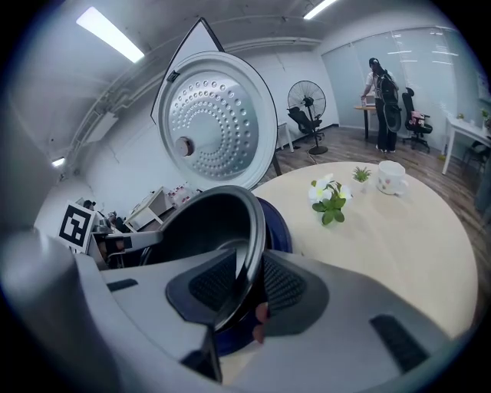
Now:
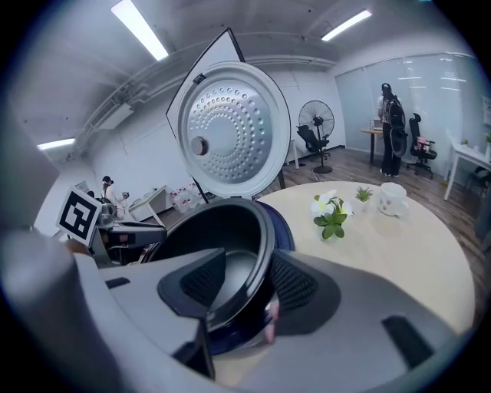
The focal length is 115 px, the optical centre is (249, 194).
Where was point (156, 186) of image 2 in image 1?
[153, 190]
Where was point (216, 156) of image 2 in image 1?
[204, 155]
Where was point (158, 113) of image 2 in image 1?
[143, 116]
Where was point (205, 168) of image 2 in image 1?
[194, 168]
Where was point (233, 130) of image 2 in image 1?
[216, 124]
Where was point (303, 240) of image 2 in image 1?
[302, 227]
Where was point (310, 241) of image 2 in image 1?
[309, 227]
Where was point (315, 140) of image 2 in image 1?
[308, 121]
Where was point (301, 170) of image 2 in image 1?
[297, 153]
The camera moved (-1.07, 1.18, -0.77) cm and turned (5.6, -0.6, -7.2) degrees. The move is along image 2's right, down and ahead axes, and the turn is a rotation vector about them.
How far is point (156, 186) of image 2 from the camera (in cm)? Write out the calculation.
Same point in image 1: (153, 190)
Lens distortion: too large to triangulate
Depth by eye ≈ 272.6 cm
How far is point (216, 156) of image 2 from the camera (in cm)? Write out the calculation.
Same point in image 1: (204, 155)
Lens distortion: small
Without the rotation = (204, 155) rotated by (-5.6, 0.6, 7.2) degrees = (211, 162)
Parallax in y = 162 − 156 = 6 px, too small to triangulate
Depth by eye ≈ 23.9 cm
